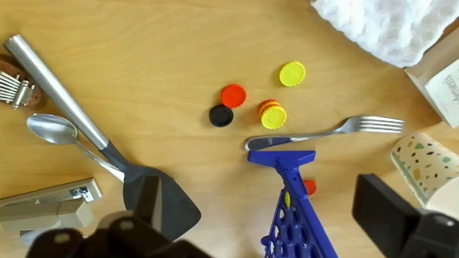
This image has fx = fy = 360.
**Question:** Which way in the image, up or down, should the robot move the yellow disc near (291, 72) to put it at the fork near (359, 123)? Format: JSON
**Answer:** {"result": "down"}

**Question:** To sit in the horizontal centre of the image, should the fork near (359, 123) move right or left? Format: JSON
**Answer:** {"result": "left"}

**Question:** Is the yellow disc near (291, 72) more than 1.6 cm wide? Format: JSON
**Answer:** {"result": true}

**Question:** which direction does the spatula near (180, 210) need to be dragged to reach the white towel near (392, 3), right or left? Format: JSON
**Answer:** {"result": "right"}

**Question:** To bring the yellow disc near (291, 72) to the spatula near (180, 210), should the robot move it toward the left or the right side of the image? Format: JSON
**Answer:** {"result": "left"}

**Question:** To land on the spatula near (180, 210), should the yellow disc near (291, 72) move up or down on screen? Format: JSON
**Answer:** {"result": "down"}

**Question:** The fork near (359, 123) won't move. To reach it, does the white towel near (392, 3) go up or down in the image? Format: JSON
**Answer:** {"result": "down"}

